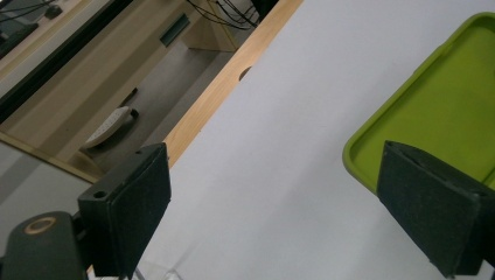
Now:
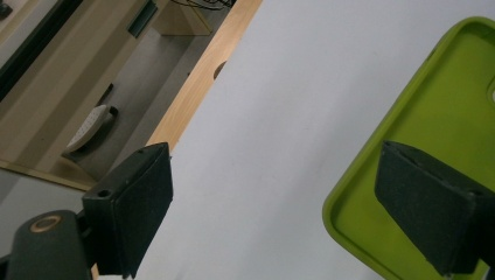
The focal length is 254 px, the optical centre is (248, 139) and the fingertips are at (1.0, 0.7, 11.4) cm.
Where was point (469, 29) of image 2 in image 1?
[481, 24]
